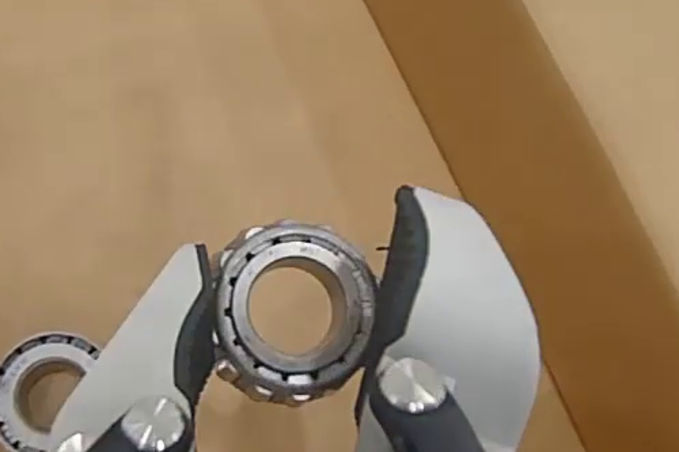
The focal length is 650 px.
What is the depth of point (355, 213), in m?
0.232
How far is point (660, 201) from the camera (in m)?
0.173
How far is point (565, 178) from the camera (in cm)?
19.2
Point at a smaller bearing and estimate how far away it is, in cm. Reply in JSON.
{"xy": [40, 354], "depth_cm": 19.2}
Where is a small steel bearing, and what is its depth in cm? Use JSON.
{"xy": [274, 375], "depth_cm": 11.9}
